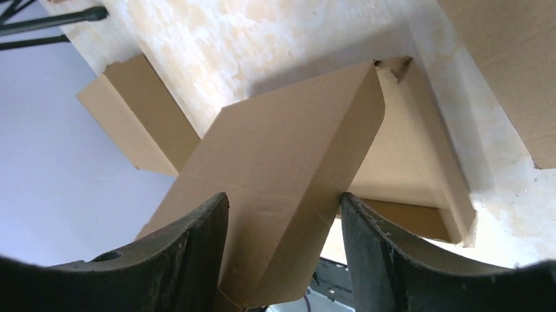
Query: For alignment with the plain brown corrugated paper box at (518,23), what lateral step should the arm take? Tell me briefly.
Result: 95 mm to the right, approximately.
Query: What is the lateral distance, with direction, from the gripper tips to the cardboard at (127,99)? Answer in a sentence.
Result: I'd say 222 mm to the left.
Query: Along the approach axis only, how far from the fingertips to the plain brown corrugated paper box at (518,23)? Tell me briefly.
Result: The plain brown corrugated paper box at (518,23): 35 mm.
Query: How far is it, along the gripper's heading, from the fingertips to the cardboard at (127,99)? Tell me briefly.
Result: Something like 238 mm.
